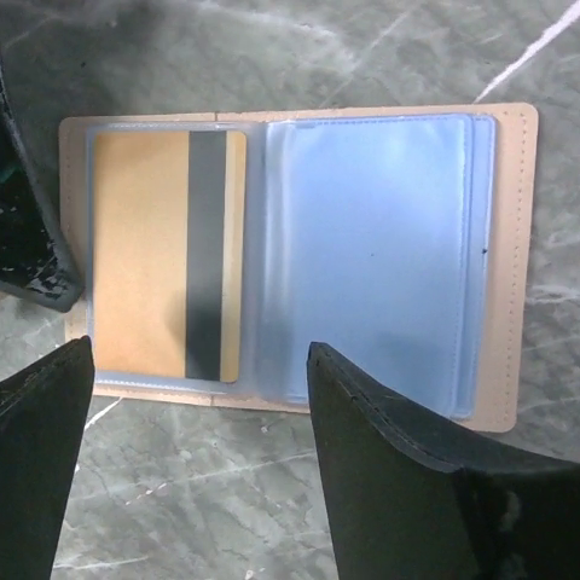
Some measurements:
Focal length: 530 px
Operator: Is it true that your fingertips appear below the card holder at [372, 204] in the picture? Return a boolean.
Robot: True
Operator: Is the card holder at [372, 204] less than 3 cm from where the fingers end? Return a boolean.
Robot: False
